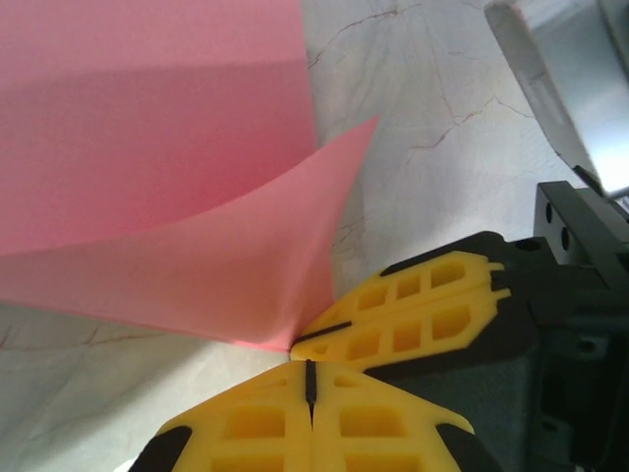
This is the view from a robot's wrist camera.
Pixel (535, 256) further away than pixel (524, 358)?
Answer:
yes
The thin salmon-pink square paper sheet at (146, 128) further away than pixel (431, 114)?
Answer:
no
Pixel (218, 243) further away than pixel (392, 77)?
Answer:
no
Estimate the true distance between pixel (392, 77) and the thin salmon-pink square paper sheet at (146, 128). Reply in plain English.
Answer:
It comes to 8.1 centimetres.
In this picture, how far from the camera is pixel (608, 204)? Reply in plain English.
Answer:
I'd estimate 10.9 centimetres.
